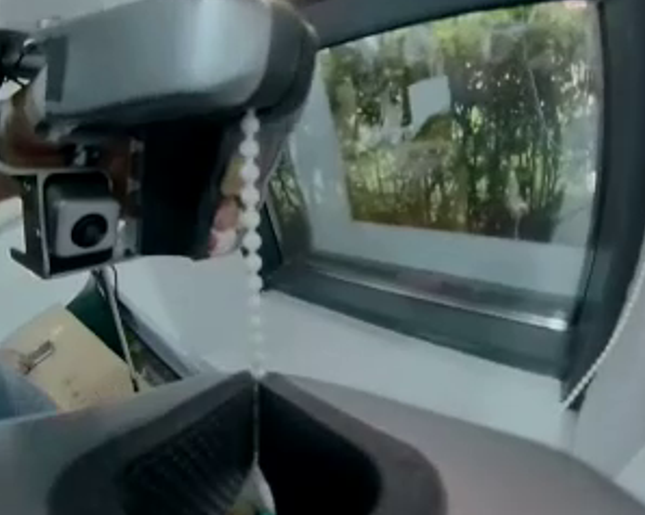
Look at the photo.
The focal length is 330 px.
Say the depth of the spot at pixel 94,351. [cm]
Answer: About 71.6 centimeters from the camera.
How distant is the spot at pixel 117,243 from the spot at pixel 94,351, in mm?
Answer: My estimate is 786 millimeters.
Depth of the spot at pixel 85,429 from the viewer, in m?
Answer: Its depth is about 0.061 meters.
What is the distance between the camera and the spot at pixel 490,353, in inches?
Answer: The camera is 23.4 inches from the spot at pixel 490,353.
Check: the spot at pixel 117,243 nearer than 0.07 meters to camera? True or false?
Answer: false
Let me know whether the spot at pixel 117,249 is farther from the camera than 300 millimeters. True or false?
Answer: false
